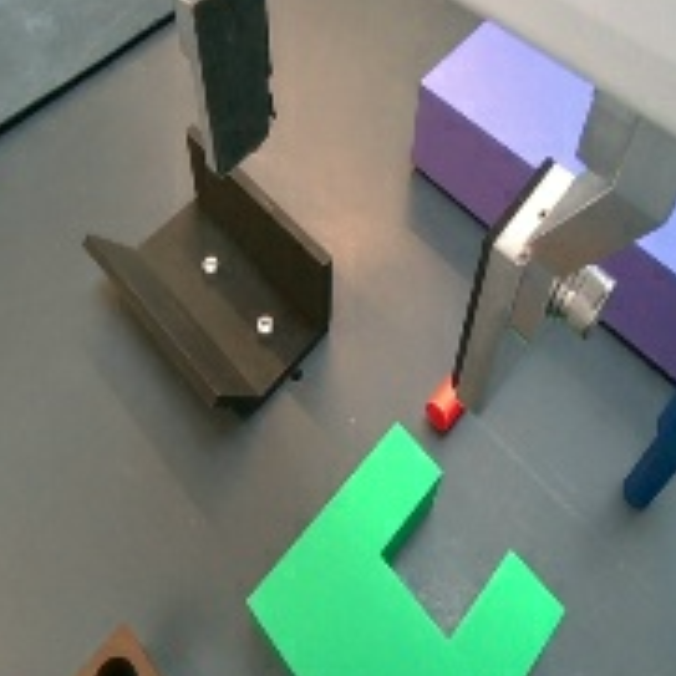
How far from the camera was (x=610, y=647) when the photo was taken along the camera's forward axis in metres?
0.28

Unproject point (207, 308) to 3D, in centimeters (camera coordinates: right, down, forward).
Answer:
(-7.9, -1.3, 35.2)

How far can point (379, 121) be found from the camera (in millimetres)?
443

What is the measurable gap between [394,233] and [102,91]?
0.808ft

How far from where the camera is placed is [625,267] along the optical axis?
0.33 meters

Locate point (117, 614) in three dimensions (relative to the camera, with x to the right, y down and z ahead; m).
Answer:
(-0.107, 0.101, 0.274)

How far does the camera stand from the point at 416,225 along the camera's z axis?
1.303 feet

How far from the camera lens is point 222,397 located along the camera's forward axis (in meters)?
0.29

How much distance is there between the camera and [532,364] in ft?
1.15

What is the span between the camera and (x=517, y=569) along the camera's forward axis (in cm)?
26.2

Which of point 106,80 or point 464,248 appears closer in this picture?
point 464,248

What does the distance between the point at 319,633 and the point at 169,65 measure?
0.36 meters

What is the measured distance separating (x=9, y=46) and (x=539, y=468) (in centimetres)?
42.5

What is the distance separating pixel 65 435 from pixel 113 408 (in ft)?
0.09

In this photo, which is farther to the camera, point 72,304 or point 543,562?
point 72,304

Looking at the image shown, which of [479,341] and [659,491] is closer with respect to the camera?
[479,341]

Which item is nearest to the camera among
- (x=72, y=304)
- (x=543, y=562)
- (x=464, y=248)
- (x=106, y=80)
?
(x=543, y=562)

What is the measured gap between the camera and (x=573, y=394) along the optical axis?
341mm

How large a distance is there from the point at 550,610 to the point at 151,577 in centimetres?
18.8

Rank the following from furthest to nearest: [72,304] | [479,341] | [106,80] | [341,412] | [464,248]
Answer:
[106,80]
[464,248]
[72,304]
[341,412]
[479,341]

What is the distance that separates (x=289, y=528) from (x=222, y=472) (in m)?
0.04

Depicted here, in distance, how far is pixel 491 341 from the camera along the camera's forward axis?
12.9 cm

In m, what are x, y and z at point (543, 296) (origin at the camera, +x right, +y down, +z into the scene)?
(0.041, -0.006, 0.119)
